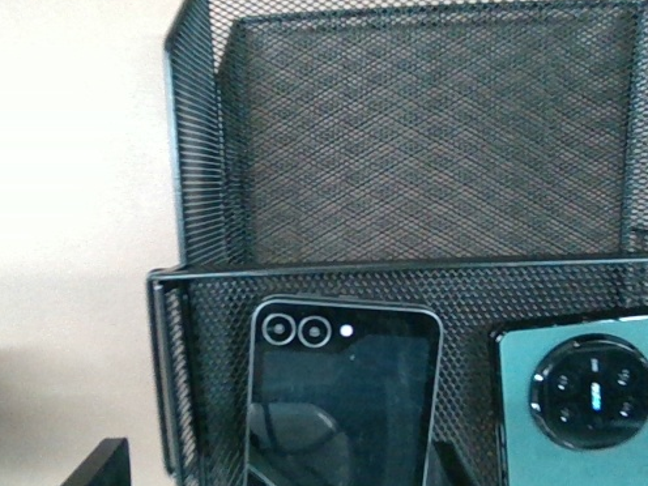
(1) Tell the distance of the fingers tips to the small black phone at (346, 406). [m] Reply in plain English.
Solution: I estimate 0.041 m.
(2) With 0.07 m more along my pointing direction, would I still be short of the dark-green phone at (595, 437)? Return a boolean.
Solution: False
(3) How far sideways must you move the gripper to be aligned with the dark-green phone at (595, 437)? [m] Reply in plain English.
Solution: Should be 0.119 m to the right.
